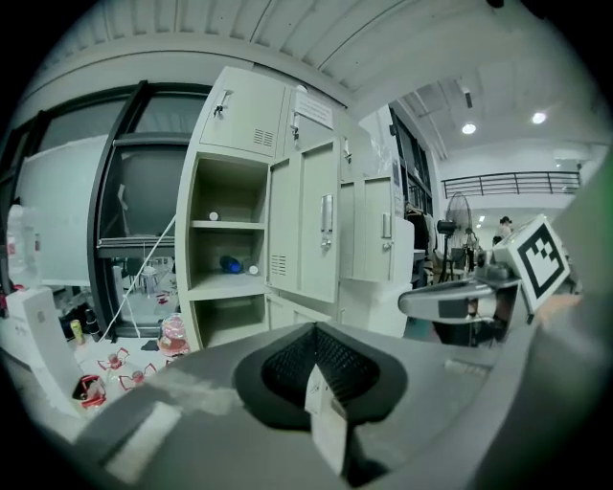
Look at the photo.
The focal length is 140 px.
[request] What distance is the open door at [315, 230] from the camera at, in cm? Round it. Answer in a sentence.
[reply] Relative to the camera, the open door at [315, 230] sits at a depth of 37 cm.
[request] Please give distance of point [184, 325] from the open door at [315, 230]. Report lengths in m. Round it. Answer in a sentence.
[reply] The 3D distance between point [184, 325] and the open door at [315, 230] comes to 0.49 m.
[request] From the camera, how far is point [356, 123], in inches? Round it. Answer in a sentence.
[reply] The camera is separated from point [356, 123] by 27 in.
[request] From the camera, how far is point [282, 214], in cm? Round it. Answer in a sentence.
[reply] Along the camera's viewing axis, point [282, 214] is 43 cm out.
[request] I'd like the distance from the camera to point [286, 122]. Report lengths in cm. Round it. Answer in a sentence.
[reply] Point [286, 122] has a depth from the camera of 47 cm.
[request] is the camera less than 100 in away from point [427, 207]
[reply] No
